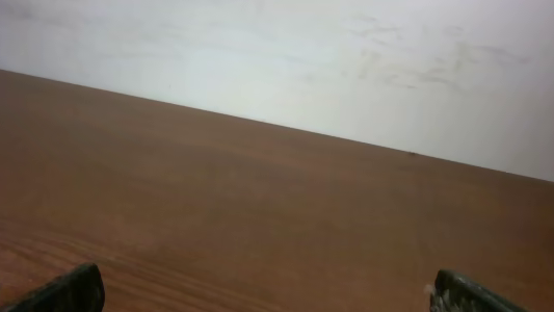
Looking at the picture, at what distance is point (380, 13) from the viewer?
0.526 m

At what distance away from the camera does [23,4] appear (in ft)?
2.135

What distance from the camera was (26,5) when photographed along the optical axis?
65.0 cm

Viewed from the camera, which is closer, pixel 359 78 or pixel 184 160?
pixel 184 160

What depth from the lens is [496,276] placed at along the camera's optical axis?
0.358 m

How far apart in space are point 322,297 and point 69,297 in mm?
264

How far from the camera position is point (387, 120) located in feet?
1.953

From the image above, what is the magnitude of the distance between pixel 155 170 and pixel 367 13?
39.8 centimetres

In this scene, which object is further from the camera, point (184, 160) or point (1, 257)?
point (184, 160)

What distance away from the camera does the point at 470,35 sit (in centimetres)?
51.3

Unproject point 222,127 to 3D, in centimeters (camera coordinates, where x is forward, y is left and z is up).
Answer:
(60.0, 9.6, 5.1)

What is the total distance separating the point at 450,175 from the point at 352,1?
1.044 feet

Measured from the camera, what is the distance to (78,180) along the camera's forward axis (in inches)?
16.13

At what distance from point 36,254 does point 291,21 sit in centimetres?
47.3

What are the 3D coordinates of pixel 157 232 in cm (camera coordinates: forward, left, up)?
(34.9, 12.5, -8.0)

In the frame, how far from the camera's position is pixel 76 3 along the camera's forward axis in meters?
0.626

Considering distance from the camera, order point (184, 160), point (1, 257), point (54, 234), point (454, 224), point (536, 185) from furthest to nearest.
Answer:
point (536, 185)
point (184, 160)
point (454, 224)
point (54, 234)
point (1, 257)

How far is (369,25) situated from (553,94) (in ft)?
0.985

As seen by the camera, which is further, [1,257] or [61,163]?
[61,163]

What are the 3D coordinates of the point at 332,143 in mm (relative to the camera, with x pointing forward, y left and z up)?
(600, -97, 23)

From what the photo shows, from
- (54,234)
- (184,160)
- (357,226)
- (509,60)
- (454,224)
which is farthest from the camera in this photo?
(509,60)

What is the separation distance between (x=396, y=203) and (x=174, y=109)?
432 millimetres

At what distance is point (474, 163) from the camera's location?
0.594m
